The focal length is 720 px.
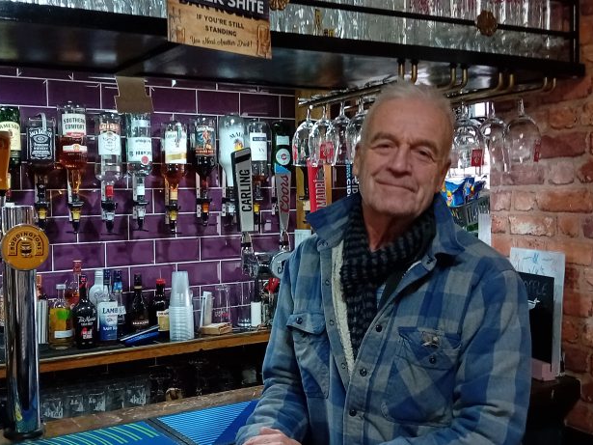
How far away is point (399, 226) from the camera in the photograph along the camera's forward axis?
159 cm

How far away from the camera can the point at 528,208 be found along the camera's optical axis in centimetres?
269

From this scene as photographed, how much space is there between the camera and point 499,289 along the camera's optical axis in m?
1.43

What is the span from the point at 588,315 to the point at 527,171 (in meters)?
0.56

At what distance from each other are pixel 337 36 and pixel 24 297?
1.20m

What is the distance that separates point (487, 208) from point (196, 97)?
6.61ft

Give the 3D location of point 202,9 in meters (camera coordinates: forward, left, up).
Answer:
(1.67, 0.22, 0.50)

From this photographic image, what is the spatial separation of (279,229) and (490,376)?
130 inches

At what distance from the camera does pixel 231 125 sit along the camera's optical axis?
4.19 meters

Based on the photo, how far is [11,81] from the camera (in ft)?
12.1

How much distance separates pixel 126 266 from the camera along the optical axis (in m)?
4.03

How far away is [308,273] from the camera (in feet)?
5.35

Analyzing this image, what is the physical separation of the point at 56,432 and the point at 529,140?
5.61 feet

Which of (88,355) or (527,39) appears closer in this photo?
(527,39)

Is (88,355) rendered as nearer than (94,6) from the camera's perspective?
No

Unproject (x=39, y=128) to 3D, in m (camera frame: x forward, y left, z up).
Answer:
(3.57, 1.30, 0.47)

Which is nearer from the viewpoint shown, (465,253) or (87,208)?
(465,253)

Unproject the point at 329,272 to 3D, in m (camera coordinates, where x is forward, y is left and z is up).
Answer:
(1.59, -0.07, -0.11)

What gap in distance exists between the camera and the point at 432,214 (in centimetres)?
157

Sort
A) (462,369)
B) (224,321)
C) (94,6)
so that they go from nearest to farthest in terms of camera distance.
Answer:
(462,369), (94,6), (224,321)

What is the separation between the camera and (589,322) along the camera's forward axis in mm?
2483

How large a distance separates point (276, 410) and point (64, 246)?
263 cm

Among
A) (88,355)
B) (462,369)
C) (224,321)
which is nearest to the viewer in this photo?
(462,369)
